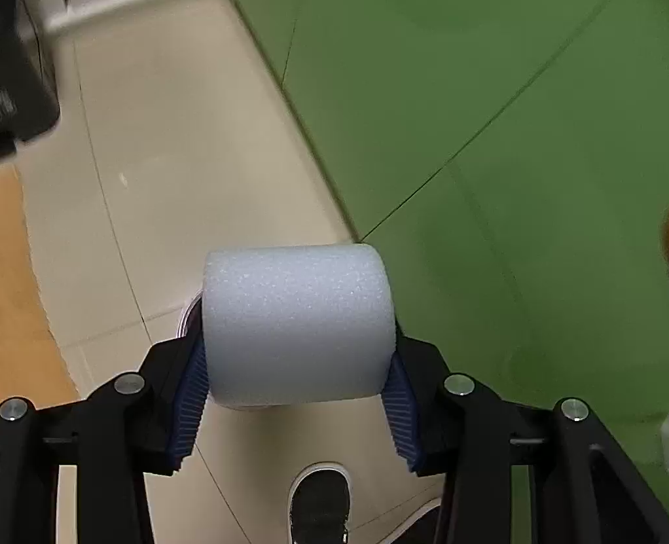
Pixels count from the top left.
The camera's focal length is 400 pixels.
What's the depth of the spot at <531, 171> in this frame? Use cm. About 34.5 centimetres from the camera.
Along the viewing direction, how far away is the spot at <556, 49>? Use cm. It's roughly 25.1 centimetres from the lens.
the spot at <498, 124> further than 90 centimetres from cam nope
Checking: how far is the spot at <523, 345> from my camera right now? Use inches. Close to 18.3 inches.
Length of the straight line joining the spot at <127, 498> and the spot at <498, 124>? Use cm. approx 40.5 centimetres
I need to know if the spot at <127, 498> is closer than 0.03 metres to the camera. nope
